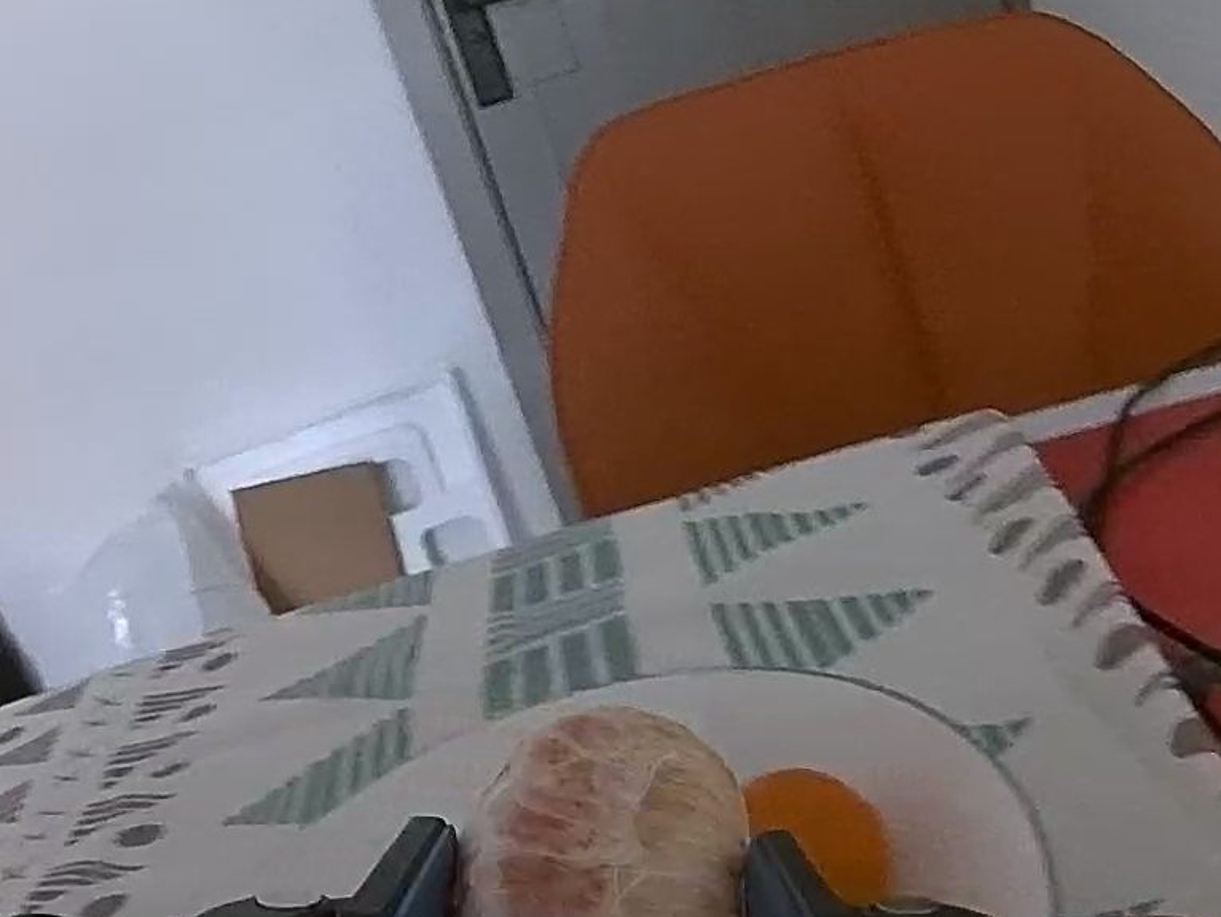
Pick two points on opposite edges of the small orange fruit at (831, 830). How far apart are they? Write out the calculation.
Physical size ≈ 3.7 cm
Endpoints: (760, 776), (891, 877)
Size in the image = √((891 − 760)² + (877 − 776)²) = 165 px
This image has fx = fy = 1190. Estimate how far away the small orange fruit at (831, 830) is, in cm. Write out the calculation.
Depth = focal length × physical size / size in the image = 1190 × 3.7 / 165 = 26.7 cm
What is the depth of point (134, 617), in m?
1.659
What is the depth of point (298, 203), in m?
1.625
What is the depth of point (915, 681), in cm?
34.8
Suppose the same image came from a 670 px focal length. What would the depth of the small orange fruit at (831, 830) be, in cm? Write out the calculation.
Depth = focal length × physical size / size in the image = 670 × 3.7 / 165 = 15.0 cm
